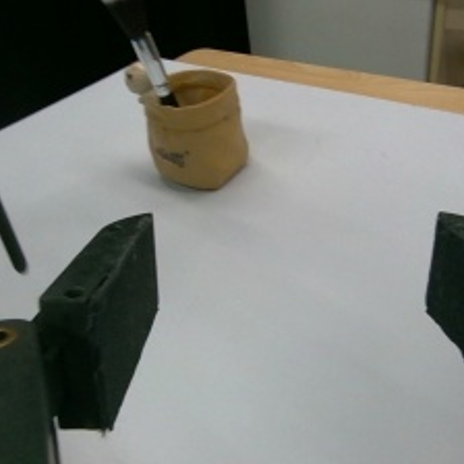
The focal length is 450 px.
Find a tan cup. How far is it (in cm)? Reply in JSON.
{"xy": [197, 143], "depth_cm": 34.7}
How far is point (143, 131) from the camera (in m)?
0.481
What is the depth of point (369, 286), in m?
0.273
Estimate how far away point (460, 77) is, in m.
1.689
